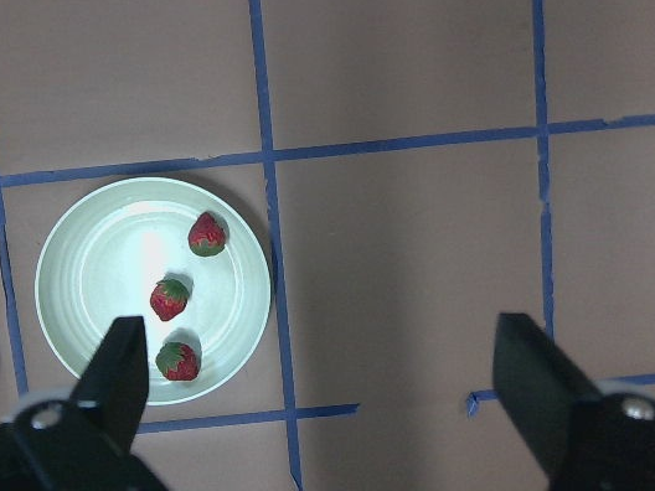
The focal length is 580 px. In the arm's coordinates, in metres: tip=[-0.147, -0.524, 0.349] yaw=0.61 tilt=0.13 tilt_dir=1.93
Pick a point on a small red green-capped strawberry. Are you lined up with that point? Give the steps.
Small red green-capped strawberry: at (178, 363)
Where the gripper would land: (287, 204)
Error right in the image ≈ -0.095 m
Error up in the image ≈ -0.131 m
Image right, in the arm's axes = (cos(yaw), sin(yaw)) = (cos(0.61), sin(0.61)) = (0.820, 0.573)
Image up, in the arm's axes = (-sin(yaw), cos(yaw)) = (-0.573, 0.820)
Move = error right * image right + error up * image up = -0.095 * (0.820, 0.573) + (-0.131) * (-0.573, 0.820) = (-0.003, -0.162) m
Goal = tip + move = (-0.147, -0.524) + (-0.003, -0.162) = (-0.150, -0.686) m
Distance to move = sqrt((-0.003)^2 + (-0.162)^2) = 0.162 m
Lined up (within 0.02 m)? 0.162 >= 0.02, so no
